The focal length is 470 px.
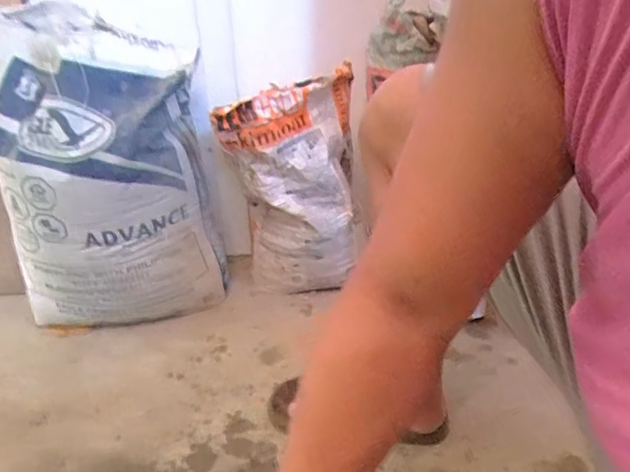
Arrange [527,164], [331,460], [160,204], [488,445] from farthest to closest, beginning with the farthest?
[160,204], [488,445], [331,460], [527,164]

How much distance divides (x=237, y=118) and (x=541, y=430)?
2.207 feet

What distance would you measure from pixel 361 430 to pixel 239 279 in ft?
2.309

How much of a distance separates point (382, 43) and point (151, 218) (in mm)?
473

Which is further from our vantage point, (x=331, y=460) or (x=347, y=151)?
(x=347, y=151)

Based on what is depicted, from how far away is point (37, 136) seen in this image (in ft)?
2.315

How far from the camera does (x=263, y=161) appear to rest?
0.810 m

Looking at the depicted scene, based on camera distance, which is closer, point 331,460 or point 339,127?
point 331,460

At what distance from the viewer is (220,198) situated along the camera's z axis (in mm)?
1020

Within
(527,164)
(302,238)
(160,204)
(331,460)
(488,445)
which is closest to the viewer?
(527,164)

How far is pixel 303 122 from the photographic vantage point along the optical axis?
0.825 m

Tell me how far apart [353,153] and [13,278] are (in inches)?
29.99

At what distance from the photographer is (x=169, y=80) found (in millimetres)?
759

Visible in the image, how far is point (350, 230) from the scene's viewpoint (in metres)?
0.914

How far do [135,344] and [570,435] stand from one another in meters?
0.739

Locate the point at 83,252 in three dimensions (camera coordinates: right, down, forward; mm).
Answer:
(-384, 27, 779)

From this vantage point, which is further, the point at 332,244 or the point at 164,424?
the point at 332,244

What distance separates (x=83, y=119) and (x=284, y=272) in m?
0.452

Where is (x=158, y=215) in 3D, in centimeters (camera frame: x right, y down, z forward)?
(-26.9, -3.5, 80.9)

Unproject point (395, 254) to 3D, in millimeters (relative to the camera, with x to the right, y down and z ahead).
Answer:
(55, 13, 324)

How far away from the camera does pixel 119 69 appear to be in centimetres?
74.8

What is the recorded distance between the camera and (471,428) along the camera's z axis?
0.710 metres

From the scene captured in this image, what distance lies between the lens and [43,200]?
0.735 m
